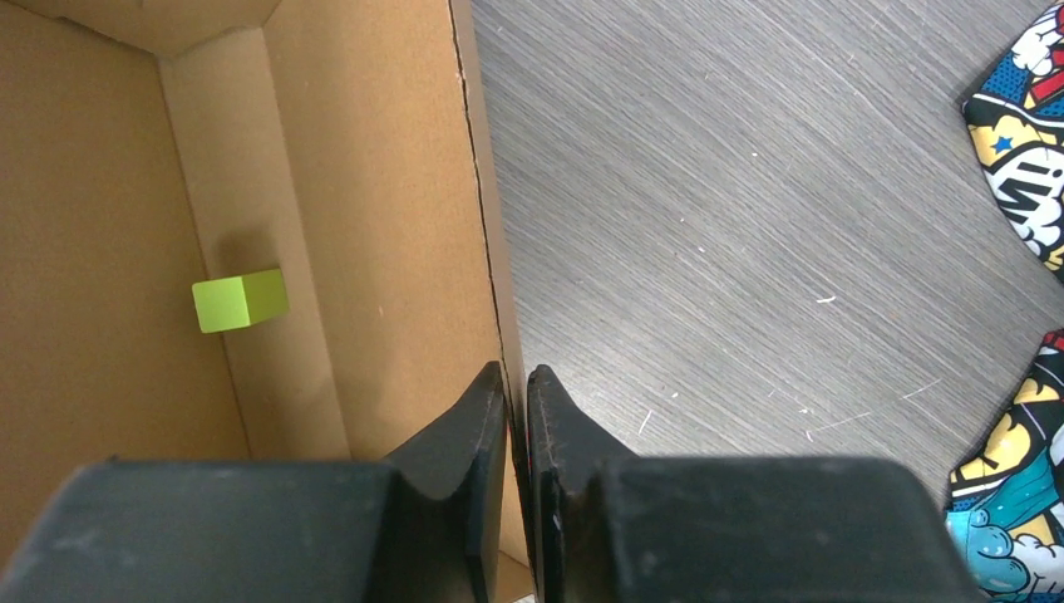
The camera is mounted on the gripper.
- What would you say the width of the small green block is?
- 2.4 cm
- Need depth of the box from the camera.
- 27.4 cm
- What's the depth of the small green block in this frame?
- 25.8 cm
